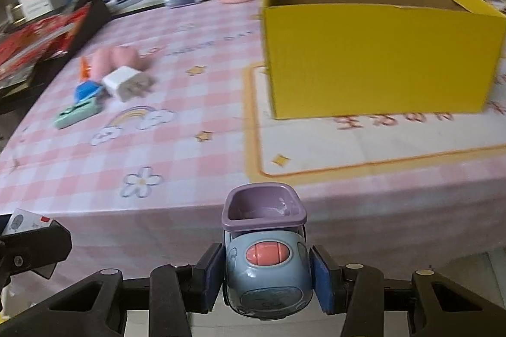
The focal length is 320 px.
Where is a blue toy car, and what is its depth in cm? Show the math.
Position in the image: (264, 272)
Endpoints: (225, 252), (308, 250)
Apparent span = sqrt((308 - 225)**2 + (252 - 250)**2) = 83 px
Physical span ~ 3.1 cm
Distance = focal length * physical span / apparent span = 320 * 3.1 / 83 = 12.0 cm
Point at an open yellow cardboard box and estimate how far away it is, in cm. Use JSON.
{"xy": [380, 61], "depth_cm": 26.3}
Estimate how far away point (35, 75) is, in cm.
47.8
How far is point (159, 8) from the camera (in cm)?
65.5
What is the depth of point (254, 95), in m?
0.353
